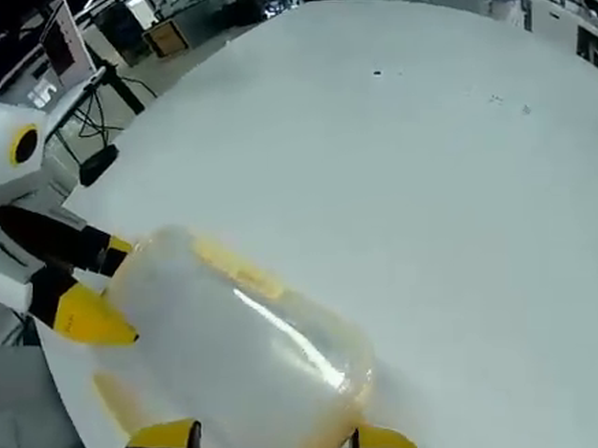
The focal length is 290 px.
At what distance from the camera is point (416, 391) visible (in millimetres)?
148

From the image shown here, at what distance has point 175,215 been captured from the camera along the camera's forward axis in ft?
0.999

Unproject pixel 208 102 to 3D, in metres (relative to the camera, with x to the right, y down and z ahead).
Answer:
(-0.148, -0.220, 0.458)

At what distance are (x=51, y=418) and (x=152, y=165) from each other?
1.269ft

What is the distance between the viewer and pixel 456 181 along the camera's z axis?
0.754ft

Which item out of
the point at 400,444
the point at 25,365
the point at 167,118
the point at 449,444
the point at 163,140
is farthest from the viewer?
the point at 167,118

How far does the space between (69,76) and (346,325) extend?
3.024 ft

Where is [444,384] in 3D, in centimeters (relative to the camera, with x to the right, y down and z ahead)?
(9.5, 9.4, 14.5)

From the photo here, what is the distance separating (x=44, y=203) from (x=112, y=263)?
76 millimetres

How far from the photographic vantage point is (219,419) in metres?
0.161

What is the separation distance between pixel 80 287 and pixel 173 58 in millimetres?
5109

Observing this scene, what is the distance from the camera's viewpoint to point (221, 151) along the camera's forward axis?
34.9cm

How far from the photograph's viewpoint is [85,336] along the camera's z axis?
0.370 ft

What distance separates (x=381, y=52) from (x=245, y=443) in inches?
21.08

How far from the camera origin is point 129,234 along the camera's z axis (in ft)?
1.044

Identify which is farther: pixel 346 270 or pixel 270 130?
pixel 270 130

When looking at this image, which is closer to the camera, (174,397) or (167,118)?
(174,397)

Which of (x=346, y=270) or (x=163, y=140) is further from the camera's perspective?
(x=163, y=140)

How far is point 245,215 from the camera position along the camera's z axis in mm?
271

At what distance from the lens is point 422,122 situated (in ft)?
0.930

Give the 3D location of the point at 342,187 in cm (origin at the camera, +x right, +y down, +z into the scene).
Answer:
(3.9, -3.4, 25.8)

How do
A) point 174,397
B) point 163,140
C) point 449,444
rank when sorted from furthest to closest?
1. point 163,140
2. point 174,397
3. point 449,444

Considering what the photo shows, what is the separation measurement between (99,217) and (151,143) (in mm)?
156
